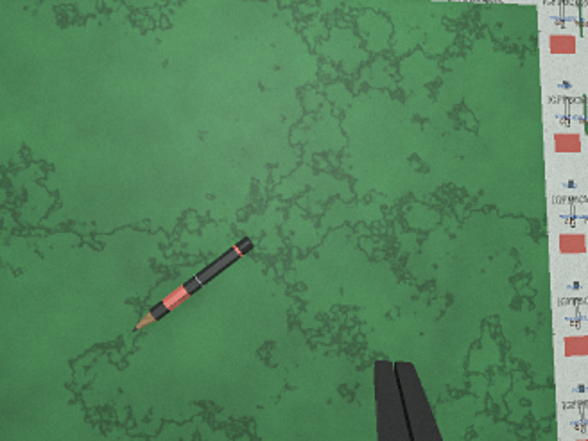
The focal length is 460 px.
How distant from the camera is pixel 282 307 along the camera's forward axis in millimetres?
350

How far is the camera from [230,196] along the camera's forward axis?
35.0 centimetres

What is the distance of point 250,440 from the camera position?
13.47 inches

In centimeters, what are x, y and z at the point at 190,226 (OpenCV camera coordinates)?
(-7.7, 0.5, 34.5)

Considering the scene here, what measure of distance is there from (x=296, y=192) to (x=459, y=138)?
0.14 meters

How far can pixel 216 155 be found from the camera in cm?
35.0

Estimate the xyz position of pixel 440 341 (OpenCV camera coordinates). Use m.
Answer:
(0.115, 0.096, 0.364)

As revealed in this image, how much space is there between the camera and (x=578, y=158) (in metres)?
1.34

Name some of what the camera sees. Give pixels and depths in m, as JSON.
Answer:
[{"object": "pencil", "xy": [196, 282], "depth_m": 0.334}]

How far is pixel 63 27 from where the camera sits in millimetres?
341

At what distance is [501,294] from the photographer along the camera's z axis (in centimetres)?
37.2

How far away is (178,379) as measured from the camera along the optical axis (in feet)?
1.11
